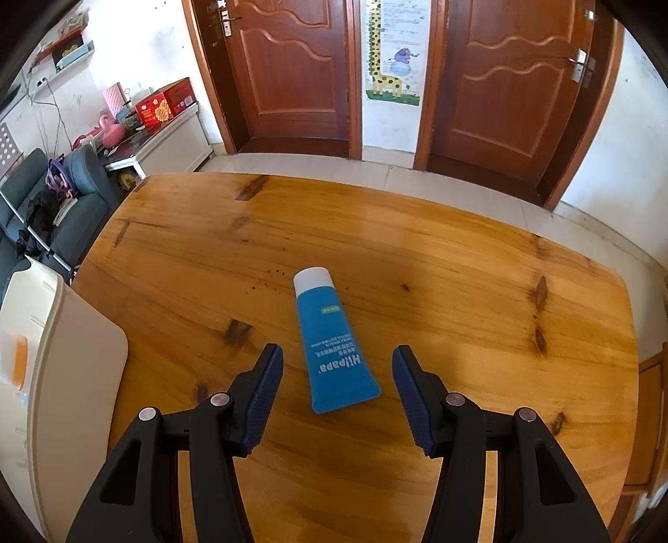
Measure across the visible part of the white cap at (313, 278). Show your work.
Actual size: about 2.2 cm
Endpoints: (293, 284), (329, 275)
Size in the image = sqrt((329 - 293)^2 + (284 - 275)^2) = 37 px
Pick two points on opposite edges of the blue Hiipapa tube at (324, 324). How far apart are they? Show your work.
Actual size: about 8.1 cm
Endpoints: (307, 268), (348, 405)
Size in the image = sqrt((348 - 307)^2 + (405 - 268)^2) = 143 px
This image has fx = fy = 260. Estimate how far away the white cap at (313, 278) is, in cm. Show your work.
Distance = focal length * actual size / size in the image = 260 * 2.2 / 37 = 15.5 cm
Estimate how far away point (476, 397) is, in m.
0.128
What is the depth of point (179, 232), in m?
0.209
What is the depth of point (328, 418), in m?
0.130
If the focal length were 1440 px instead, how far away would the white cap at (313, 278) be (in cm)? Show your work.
Distance = focal length * actual size / size in the image = 1440 * 2.2 / 37 = 85.6 cm
